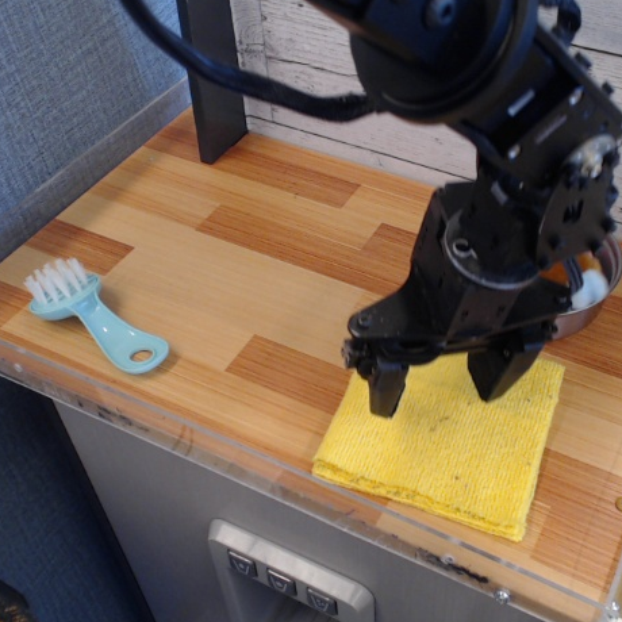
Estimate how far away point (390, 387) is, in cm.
35.8
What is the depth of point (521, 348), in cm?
36.9
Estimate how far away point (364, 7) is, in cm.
17.0
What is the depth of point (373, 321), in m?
0.339
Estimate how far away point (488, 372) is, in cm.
39.8
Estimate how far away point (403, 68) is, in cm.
19.9
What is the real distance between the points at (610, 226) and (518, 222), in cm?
4.0
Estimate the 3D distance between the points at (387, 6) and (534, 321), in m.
0.219
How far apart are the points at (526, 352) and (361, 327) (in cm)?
8.1
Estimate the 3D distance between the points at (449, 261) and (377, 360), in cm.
6.0
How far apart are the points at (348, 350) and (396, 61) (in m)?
0.170
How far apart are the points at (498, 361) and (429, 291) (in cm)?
5.9
